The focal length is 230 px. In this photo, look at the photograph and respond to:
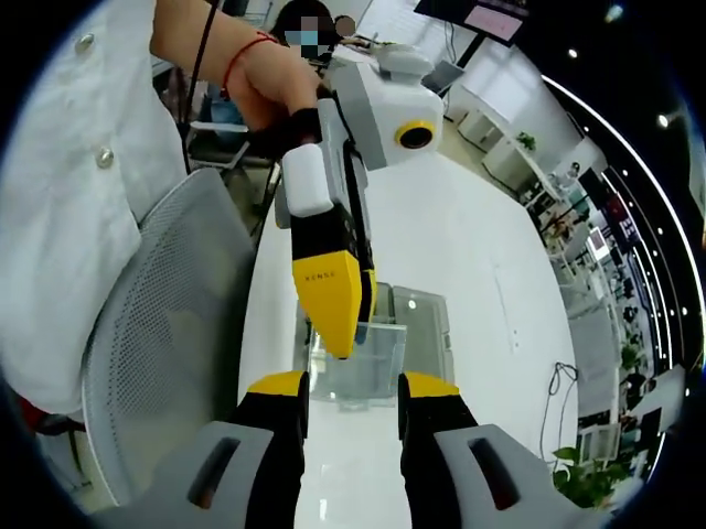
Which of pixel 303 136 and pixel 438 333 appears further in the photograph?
pixel 438 333

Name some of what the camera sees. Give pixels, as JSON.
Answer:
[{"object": "grey mesh chair", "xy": [167, 332]}, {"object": "short clear divider", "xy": [370, 365]}]

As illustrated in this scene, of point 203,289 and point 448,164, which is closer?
point 203,289

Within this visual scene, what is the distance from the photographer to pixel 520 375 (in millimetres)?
426

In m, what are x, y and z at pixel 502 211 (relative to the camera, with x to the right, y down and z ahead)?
(0.611, -0.243, 0.798)

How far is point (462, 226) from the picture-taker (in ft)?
1.93

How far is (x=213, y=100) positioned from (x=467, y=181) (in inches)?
43.39

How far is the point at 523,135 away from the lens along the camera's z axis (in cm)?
279.6

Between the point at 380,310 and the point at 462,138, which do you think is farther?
the point at 462,138

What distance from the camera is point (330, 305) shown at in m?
0.11

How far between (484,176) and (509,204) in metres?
2.77

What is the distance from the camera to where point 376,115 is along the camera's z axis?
0.11 metres

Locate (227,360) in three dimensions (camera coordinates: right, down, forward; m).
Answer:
(-0.164, 0.118, 0.257)

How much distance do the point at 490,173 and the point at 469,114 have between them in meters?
1.54

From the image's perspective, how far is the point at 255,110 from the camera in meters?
0.13

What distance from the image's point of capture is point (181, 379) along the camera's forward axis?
0.17 m

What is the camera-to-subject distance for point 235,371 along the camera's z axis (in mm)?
259

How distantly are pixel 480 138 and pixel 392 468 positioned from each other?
5.15 m
